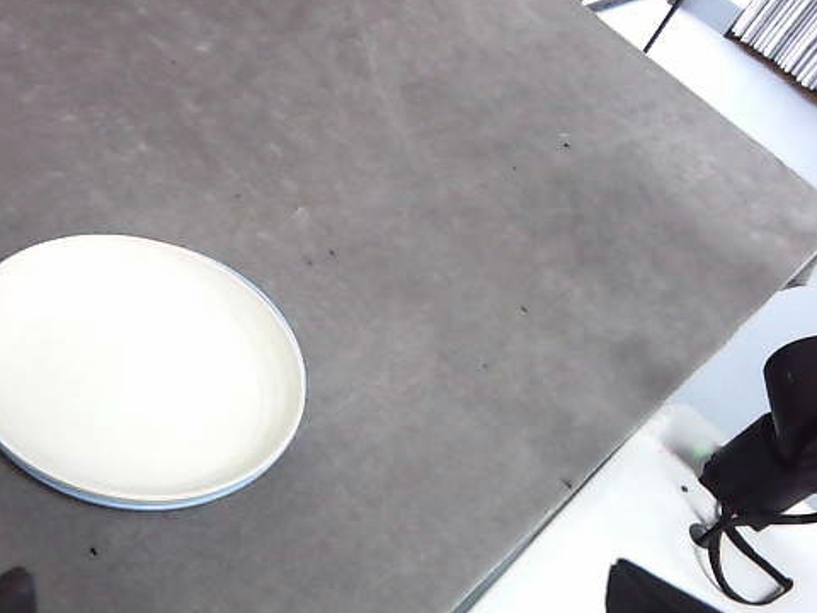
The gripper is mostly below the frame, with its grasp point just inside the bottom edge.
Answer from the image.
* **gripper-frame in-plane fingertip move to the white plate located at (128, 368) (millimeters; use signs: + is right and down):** [-124, 81]
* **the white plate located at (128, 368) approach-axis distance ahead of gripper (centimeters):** 35.6
